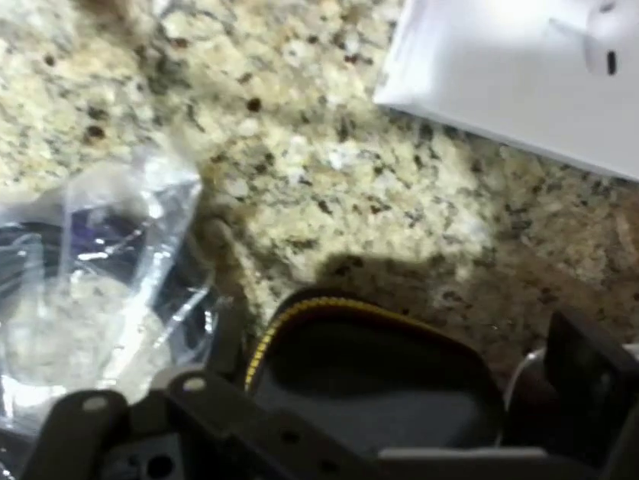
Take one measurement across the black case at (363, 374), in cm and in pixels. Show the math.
Physical span ~ 9.4 cm
Edge pixels: (268, 327), (494, 440)
Apparent span = sqrt((494 - 268)**2 + (440 - 327)**2) = 253 px
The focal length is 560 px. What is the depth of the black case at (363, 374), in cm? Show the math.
Distance = focal length * physical span / apparent span = 560 * 9.4 / 253 = 20.8 cm
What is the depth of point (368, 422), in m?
0.196
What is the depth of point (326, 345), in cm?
19.1
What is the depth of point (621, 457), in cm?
8.6
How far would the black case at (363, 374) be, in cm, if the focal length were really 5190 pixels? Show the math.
Distance = focal length * physical span / apparent span = 5190 * 9.4 / 253 = 192.8 cm
